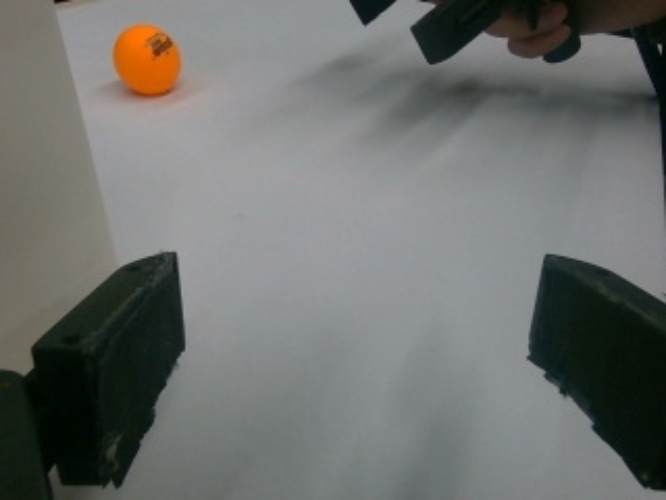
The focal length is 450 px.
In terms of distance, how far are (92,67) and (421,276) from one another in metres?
0.279

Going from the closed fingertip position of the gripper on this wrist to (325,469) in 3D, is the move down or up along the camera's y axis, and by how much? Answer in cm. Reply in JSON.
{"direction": "down", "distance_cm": 5.3}

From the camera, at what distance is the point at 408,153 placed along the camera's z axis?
261 millimetres

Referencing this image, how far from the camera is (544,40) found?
28.6 cm

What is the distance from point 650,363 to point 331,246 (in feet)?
0.445

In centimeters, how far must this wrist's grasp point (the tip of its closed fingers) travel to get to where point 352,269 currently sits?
7.1

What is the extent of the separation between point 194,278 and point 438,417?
10.1 centimetres

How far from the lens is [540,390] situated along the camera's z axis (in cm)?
15.1

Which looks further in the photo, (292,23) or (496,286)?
(292,23)

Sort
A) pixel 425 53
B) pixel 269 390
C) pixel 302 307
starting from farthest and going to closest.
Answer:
pixel 425 53, pixel 302 307, pixel 269 390

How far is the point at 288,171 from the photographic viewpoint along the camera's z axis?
0.235 m

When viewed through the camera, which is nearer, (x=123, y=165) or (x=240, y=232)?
(x=240, y=232)

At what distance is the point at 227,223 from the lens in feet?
0.655

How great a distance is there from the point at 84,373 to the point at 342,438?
3.50 inches

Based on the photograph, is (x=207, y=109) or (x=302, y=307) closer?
(x=302, y=307)

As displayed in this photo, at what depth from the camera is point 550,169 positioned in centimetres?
26.0

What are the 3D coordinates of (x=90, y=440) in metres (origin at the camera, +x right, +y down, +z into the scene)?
(-0.035, 0.028, 0.064)

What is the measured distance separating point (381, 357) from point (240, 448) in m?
0.055

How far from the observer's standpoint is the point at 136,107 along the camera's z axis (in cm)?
27.3

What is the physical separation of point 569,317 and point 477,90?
289mm

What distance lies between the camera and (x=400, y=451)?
0.131 m

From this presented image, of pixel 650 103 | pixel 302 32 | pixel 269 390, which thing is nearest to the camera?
pixel 269 390

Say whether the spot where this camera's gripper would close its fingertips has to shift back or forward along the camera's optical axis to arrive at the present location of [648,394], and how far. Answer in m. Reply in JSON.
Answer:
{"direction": "back", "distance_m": 0.043}

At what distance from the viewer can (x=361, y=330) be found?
162 mm

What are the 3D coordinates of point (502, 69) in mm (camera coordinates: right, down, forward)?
(139, -147, 373)

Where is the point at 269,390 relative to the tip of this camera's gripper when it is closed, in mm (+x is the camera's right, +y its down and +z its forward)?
(-26, 37, 27)

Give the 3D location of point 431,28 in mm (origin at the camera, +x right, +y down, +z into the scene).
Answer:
(47, -106, 218)
